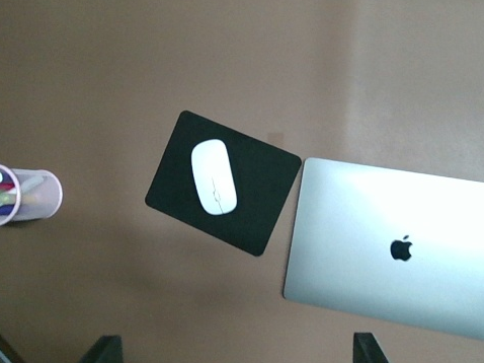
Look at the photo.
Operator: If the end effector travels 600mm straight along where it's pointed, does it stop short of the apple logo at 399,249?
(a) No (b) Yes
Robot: (a)
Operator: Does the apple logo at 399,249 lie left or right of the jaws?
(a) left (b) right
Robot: (b)
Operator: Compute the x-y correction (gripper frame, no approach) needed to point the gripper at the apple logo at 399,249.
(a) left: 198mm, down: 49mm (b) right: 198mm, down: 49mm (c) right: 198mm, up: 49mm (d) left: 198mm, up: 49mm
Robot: (b)
